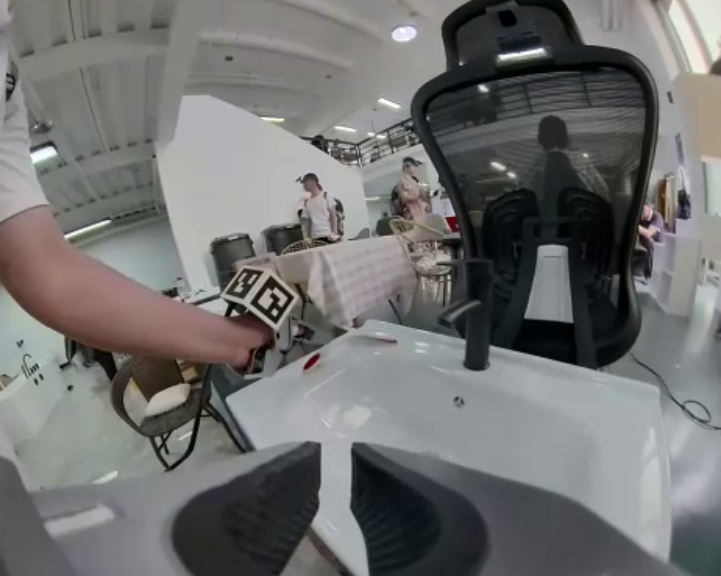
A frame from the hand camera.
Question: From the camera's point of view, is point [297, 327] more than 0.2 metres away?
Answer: yes

